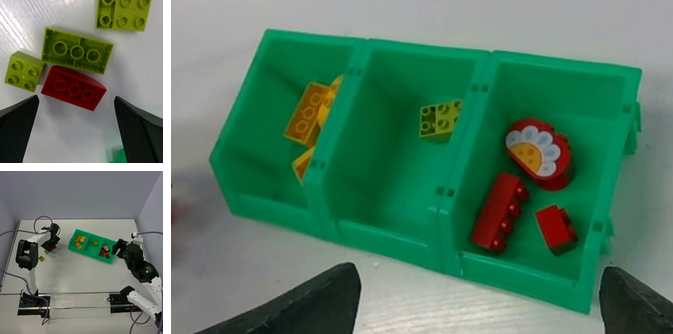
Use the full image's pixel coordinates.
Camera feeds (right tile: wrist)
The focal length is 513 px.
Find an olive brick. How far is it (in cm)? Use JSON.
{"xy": [440, 120], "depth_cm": 46.5}
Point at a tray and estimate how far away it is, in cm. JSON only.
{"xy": [433, 246], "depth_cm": 40.1}
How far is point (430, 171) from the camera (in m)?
0.48
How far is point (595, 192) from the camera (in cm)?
42.4
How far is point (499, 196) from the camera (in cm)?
41.2
